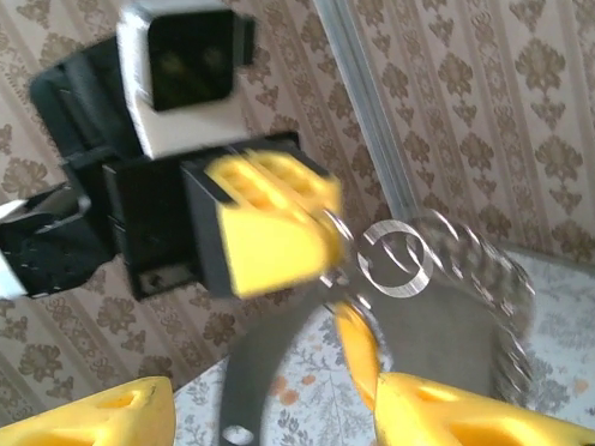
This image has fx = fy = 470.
> So how far is pixel (571, 395) from pixel (49, 221)? [millimeters] No need to be exact.
556 millimetres
> So how far is pixel (388, 132) from pixel (386, 52)? [millimeters] No need to be exact.
167 millimetres
> So how far is pixel (511, 319) from pixel (5, 142)? [millimeters] No need to be exact.
741 millimetres
> How far is pixel (70, 16) from me, looking through this camera? [millimeters] No need to be exact.
676 millimetres
> What's the depth to pixel (388, 132)? [millimeters] No need to be exact.
950 millimetres
